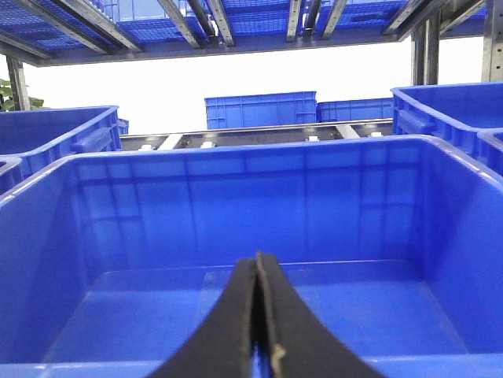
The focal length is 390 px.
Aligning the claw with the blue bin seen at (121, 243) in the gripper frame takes 6.6 in left and 7.0 in down.
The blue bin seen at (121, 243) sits 16.3 in from the gripper's fingertips.
